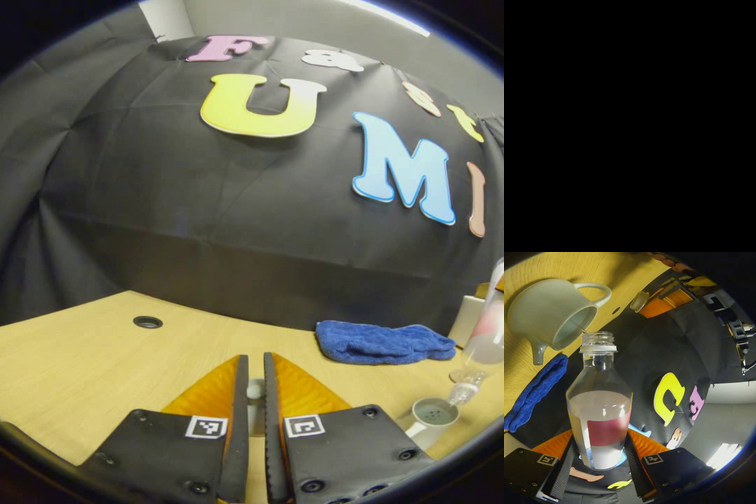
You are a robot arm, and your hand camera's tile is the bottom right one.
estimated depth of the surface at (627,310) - 51 centimetres
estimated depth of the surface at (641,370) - 57 centimetres
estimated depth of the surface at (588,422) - 7 centimetres
